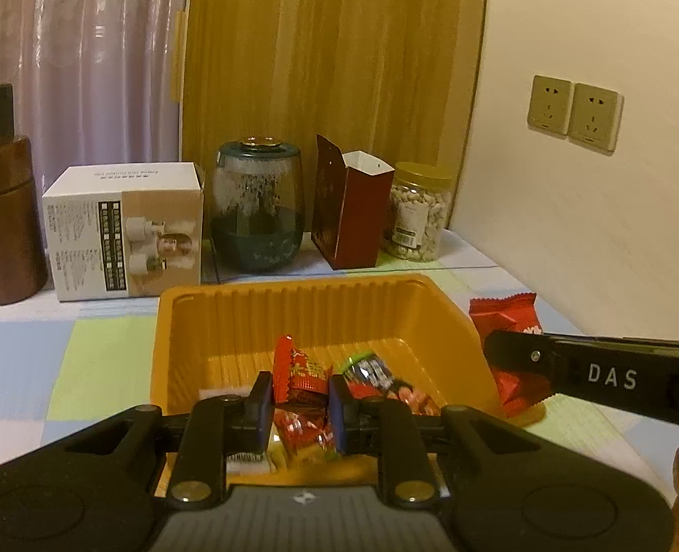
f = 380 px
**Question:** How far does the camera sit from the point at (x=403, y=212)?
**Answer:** 56.9 cm.

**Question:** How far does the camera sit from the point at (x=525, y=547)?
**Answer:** 4.2 cm.

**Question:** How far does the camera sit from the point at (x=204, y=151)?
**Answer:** 50.9 cm.

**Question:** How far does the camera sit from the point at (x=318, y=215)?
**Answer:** 57.1 cm.

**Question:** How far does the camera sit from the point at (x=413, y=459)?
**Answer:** 7.1 cm.

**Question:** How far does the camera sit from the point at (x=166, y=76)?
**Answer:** 106.6 cm.

